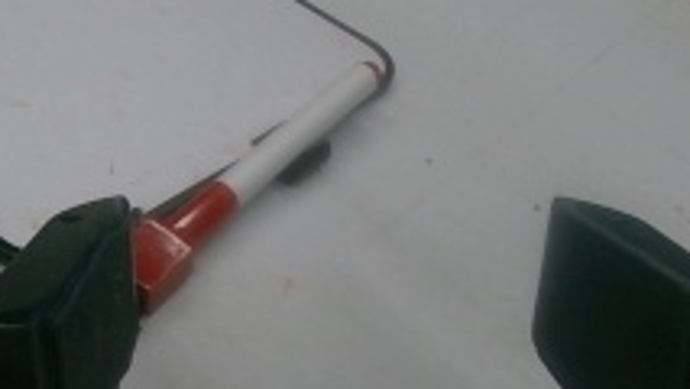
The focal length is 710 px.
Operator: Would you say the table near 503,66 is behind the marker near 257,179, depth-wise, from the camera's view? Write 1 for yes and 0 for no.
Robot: 1
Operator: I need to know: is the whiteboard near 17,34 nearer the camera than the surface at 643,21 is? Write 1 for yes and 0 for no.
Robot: 1
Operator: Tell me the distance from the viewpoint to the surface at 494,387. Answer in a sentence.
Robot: The camera is separated from the surface at 494,387 by 17.5 cm.
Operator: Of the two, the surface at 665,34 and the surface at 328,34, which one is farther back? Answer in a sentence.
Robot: Of the surface at 665,34 and the surface at 328,34, the more remote from the camera is the surface at 665,34.
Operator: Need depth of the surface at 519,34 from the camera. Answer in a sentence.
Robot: The distance between the lens and the surface at 519,34 is 31.5 cm.
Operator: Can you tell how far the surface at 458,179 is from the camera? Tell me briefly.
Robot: The surface at 458,179 is at a depth of 23.0 cm.
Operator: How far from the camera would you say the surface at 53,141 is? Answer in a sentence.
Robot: Measured from the camera, the surface at 53,141 is 19.1 cm away.
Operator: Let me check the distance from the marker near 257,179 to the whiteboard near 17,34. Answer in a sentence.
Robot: Measured in 3D, the distance from the marker near 257,179 to the whiteboard near 17,34 is 9.9 cm.
